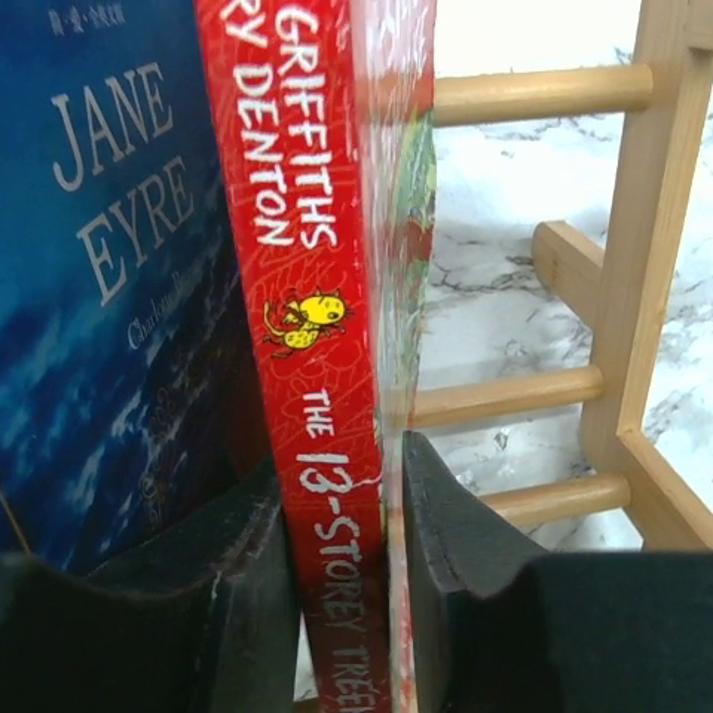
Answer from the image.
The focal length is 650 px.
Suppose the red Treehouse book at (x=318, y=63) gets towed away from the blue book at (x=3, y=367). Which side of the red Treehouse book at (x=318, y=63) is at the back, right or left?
left
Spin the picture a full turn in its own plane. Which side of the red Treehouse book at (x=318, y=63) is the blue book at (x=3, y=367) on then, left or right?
left
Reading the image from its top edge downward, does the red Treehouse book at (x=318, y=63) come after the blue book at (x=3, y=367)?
no
